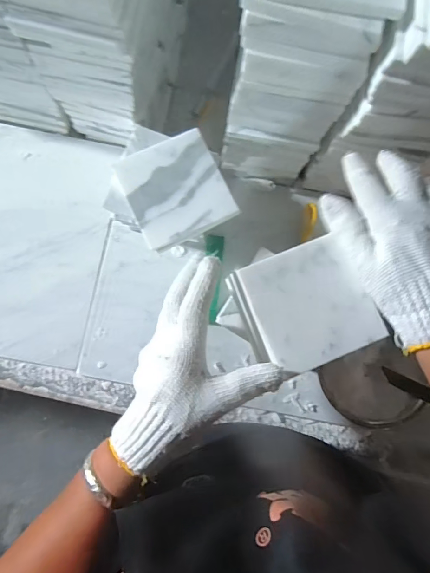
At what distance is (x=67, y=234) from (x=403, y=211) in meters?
0.404

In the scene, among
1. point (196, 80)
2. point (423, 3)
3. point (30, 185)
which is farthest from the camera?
point (196, 80)

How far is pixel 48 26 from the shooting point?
32.0cm

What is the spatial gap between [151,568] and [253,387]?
5.22 inches

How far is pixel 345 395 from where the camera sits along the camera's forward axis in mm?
452

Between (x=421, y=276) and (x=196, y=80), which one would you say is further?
(x=196, y=80)

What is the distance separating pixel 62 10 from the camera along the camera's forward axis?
0.997 feet

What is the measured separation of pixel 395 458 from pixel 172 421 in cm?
36.7

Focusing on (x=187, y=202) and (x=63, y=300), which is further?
(x=63, y=300)

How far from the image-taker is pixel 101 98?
16.09 inches

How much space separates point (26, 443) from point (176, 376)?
1.136m

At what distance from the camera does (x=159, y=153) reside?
15.35 inches

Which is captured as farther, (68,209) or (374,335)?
(68,209)

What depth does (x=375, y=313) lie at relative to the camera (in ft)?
1.041

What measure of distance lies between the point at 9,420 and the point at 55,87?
1106 millimetres

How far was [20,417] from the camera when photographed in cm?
118.0

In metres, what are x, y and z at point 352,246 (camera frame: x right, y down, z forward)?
(0.112, -0.033, 0.303)

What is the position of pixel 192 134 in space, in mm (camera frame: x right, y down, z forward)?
(-24, -161, 394)

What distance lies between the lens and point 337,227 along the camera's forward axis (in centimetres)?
31.4

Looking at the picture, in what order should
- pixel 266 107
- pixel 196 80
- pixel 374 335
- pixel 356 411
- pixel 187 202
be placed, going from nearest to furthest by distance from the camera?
1. pixel 374 335
2. pixel 266 107
3. pixel 187 202
4. pixel 356 411
5. pixel 196 80

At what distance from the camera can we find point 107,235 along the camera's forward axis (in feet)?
1.635

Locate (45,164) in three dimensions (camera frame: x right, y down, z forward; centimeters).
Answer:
(-22.9, -16.5, 50.0)

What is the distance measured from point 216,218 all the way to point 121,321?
0.650ft
